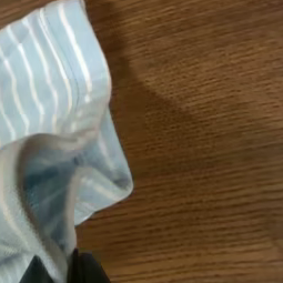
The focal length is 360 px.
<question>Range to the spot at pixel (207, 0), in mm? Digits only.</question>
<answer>164</answer>
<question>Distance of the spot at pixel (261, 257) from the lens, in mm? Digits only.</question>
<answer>170</answer>
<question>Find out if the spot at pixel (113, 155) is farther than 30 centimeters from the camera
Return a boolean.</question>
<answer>False</answer>
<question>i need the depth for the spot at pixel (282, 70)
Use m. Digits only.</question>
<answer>0.16</answer>
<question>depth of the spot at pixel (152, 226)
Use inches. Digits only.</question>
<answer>7</answer>
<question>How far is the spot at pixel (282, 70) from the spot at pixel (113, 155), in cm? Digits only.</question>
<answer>8</answer>
